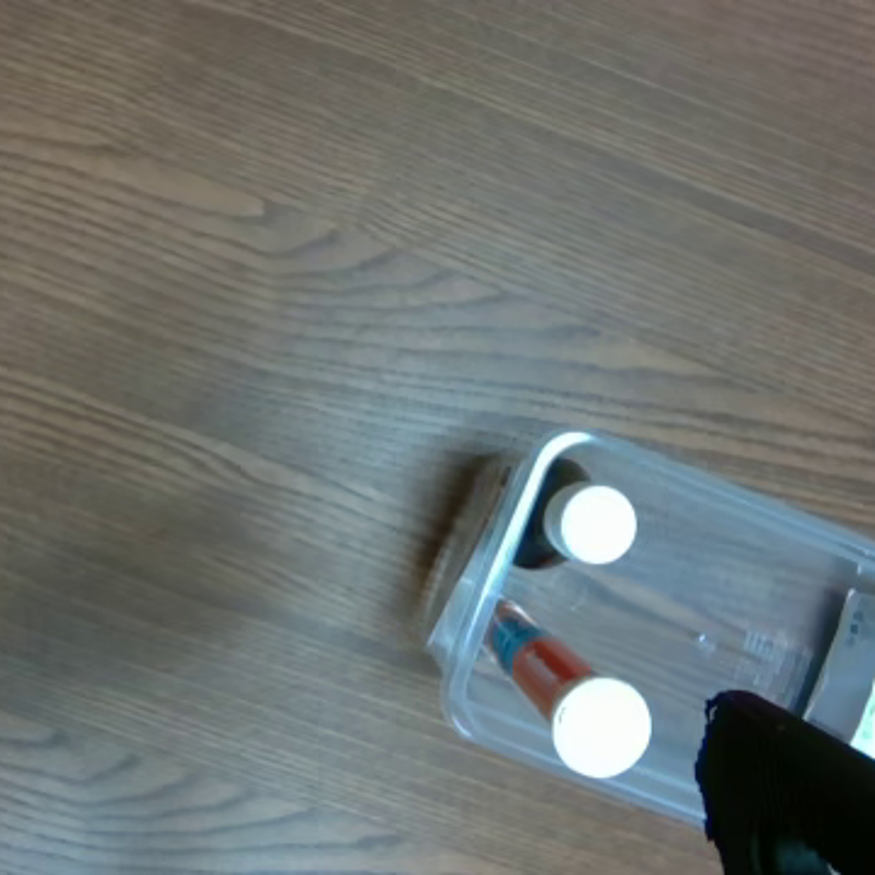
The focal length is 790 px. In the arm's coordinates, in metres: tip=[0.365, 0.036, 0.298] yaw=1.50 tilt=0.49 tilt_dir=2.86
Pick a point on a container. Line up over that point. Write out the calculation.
Container: pixel (698, 618)
Spot straight below the gripper: (251, 520)
Error right in the image ≈ 0.238 m
Error up in the image ≈ -0.051 m
Image right, in the arm's axes = (cos(yaw), sin(yaw)) = (cos(1.50), sin(1.50)) = (0.071, 0.997)
Image up, in the arm's axes = (-sin(yaw), cos(yaw)) = (-0.997, 0.071)
Move = error right · image right + error up · image up = 0.238 · (0.071, 0.997) + (-0.051) · (-0.997, 0.071) = (0.068, 0.234) m
New position = tip + move = (0.365, 0.036) + (0.068, 0.234) = (0.433, 0.270) m
Distance to move = √(0.068² + 0.234²) = 0.244 m
Already lined up (within 0.02 m)? 0.244 ≥ 0.02, so no
